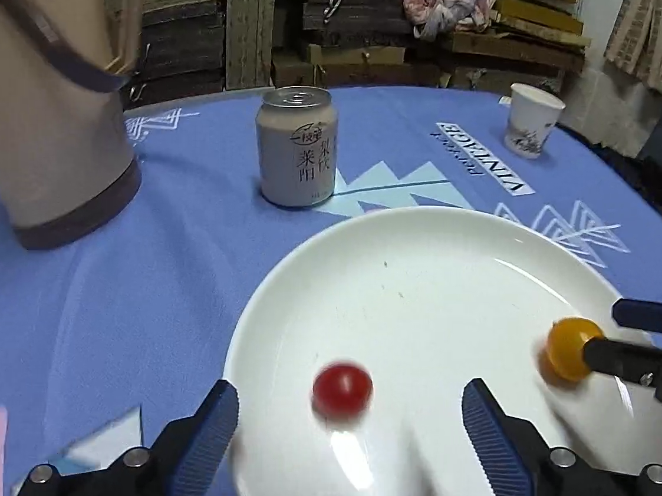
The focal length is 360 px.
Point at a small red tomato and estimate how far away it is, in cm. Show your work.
Position in the image: (341, 387)
Opposite edges: (312, 391), (371, 391)
Span in pixels = 371 - 312 = 59 px
Real span ≈ 2.7 cm
Depth = focal length * real span / span in pixels = 360 * 2.7 / 59 = 16.5 cm
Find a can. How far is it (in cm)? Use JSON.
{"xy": [295, 121], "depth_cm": 23.8}
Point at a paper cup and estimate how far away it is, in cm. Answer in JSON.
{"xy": [534, 110], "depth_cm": 35.8}
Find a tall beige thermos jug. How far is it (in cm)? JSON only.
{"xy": [53, 177], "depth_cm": 21.4}
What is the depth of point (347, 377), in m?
0.159
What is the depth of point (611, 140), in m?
1.210
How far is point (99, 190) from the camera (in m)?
0.257
